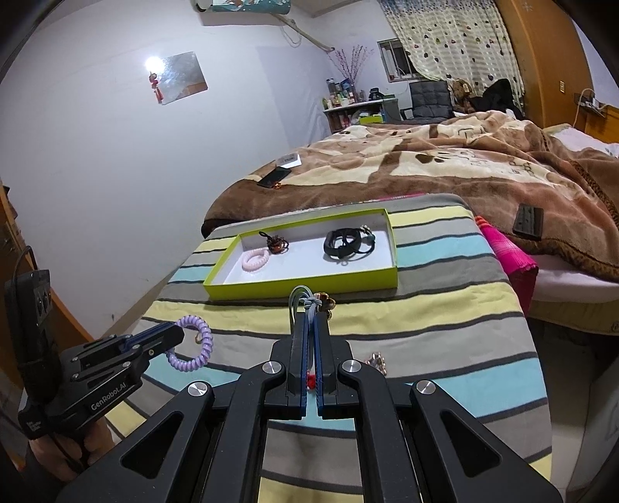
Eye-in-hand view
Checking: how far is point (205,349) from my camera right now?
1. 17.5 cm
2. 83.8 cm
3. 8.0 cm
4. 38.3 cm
1
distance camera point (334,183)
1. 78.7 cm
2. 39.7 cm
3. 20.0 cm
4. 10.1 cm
1
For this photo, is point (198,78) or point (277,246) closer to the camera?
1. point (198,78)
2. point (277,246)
2
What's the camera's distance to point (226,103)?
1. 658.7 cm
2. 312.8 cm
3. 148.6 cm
3
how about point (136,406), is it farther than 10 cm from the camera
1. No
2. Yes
2
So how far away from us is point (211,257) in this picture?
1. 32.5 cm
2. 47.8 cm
2
